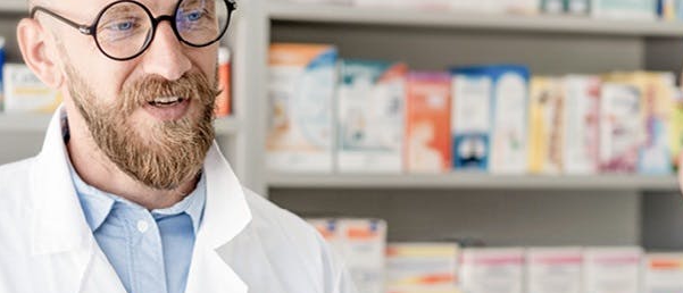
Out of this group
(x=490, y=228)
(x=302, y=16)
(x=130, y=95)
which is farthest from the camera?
(x=490, y=228)

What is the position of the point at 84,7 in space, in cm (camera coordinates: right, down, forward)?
(-34, -18, 193)

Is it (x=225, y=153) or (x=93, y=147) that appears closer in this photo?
(x=93, y=147)

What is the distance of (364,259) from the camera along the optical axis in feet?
10.7

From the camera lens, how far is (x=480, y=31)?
12.1 ft

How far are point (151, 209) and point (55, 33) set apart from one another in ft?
0.89

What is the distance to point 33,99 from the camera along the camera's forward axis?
3.03 metres

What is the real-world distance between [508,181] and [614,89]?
0.35m

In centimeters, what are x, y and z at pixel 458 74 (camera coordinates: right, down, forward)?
(27, -17, 337)

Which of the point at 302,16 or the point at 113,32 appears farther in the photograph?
the point at 302,16

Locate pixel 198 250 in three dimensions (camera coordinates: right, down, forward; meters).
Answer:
(-0.19, 0.14, 1.93)

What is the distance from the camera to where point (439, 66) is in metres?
3.71

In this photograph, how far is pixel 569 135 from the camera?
135 inches

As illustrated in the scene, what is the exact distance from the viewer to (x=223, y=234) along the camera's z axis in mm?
1943

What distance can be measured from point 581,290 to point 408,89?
661mm

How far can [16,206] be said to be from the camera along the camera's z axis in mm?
1942

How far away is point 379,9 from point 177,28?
1.37 meters

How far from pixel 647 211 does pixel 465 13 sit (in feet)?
3.01

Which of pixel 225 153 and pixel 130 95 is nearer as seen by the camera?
pixel 130 95

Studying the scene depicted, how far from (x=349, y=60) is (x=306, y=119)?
18 centimetres

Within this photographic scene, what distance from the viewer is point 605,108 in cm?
344

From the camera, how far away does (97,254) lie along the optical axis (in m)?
1.87

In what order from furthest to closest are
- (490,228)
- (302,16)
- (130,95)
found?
1. (490,228)
2. (302,16)
3. (130,95)
